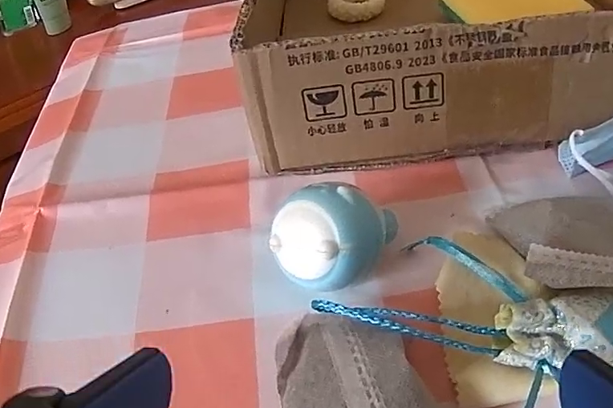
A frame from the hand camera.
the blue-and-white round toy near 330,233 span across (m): 0.043
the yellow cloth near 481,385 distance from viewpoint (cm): 21.2
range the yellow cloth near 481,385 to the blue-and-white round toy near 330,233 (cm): 8.2
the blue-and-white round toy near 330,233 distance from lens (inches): 9.1
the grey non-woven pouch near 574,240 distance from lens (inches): 8.8
